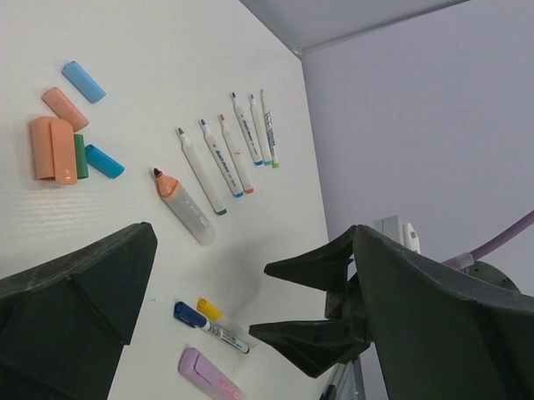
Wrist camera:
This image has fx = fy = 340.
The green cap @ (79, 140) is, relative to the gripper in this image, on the left.
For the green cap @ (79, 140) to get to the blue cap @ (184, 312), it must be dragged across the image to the right.
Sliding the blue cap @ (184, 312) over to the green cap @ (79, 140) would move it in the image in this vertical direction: up.
